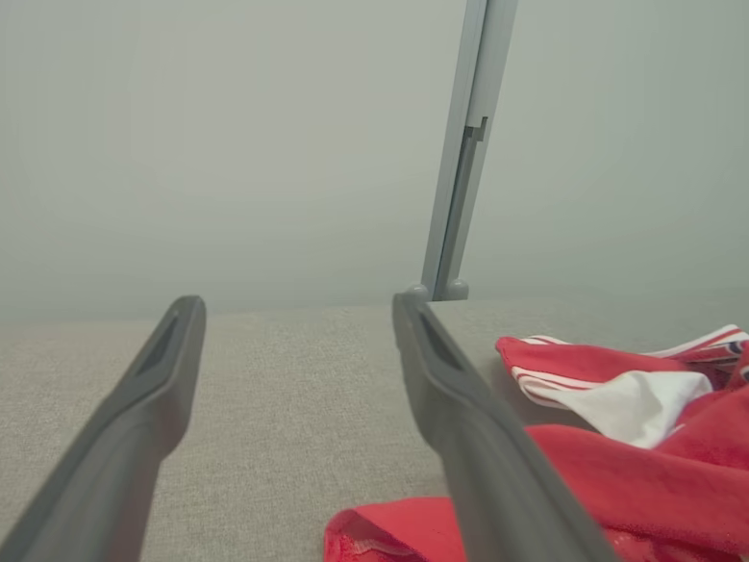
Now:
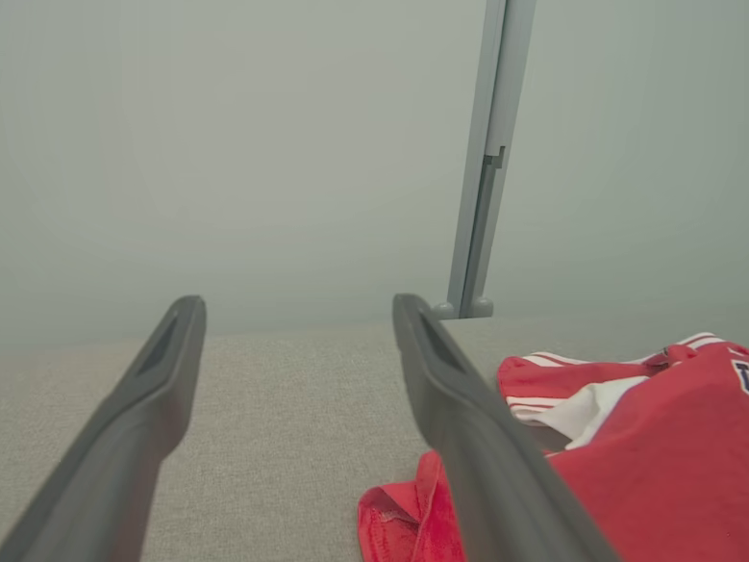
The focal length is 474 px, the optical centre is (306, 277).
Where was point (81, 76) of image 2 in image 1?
[10, 14]
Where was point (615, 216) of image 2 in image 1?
[596, 196]
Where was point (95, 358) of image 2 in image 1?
[15, 343]
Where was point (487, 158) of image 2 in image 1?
[468, 130]
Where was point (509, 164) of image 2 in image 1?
[490, 136]
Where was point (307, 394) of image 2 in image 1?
[265, 387]
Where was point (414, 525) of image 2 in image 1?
[396, 559]
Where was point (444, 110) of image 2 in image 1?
[424, 73]
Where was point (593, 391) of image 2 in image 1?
[607, 387]
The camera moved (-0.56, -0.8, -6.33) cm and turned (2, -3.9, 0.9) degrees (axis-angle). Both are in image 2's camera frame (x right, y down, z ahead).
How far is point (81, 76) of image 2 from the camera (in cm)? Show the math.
Same point in image 1: (10, 14)
Lens distortion: too large to triangulate
Depth ≈ 60.7 cm
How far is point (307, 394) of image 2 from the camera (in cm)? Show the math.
Same point in image 1: (265, 387)
Lens distortion: small
With the camera's turn undone = (265, 387) rotated by (-2, 3.9, -0.9) degrees = (299, 405)
Disparity in y = 405 − 394 = 11 px
Pixels from centre = 405 − 277 = 128 px
Depth = (focal length × move down − pixels from centre × move ahead) ÷ disparity = (474 × (-0.8) − 128 × (-6.33)) ÷ 11 = (-379.2 − (-810.24)) ÷ 11 = 431.04 ÷ 11 = 39.2 cm
